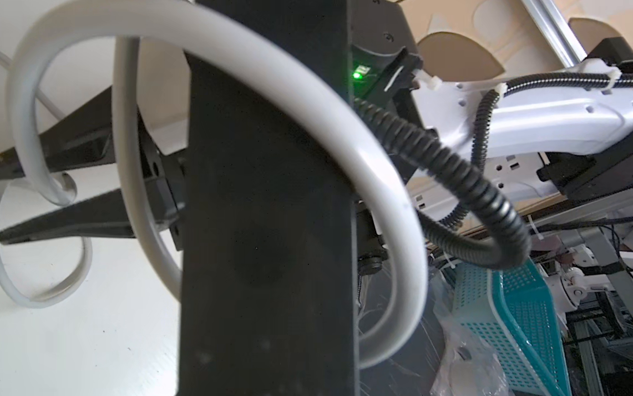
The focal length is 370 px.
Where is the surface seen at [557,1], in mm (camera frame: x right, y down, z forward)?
(363, -282, 615)

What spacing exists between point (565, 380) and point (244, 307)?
1.00 meters

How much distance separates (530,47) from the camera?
660 millimetres

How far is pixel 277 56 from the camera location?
0.210ft

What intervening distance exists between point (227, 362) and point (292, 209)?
2.8 cm

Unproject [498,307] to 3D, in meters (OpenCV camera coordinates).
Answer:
(0.341, 0.196, 0.773)

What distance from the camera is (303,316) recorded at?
6.8 centimetres

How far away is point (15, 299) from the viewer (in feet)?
1.00

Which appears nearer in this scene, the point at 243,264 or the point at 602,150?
the point at 243,264

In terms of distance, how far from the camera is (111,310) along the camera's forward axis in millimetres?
363

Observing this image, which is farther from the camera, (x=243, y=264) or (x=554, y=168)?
(x=554, y=168)

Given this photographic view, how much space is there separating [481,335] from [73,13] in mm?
889

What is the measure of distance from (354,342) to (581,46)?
2.414ft

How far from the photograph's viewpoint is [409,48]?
0.22 metres

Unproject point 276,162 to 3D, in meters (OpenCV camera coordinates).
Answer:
(-0.008, -0.006, 0.069)

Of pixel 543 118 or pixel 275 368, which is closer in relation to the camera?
pixel 275 368

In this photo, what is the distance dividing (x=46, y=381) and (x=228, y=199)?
35.8 centimetres

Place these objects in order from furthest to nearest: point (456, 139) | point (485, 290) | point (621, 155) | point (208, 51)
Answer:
1. point (485, 290)
2. point (621, 155)
3. point (456, 139)
4. point (208, 51)

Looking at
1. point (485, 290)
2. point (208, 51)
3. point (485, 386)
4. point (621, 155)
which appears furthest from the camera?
point (485, 290)

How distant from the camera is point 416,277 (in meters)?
0.08

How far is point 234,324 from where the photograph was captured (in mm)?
66

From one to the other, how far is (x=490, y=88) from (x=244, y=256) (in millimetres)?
286

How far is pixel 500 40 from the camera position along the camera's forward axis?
668mm
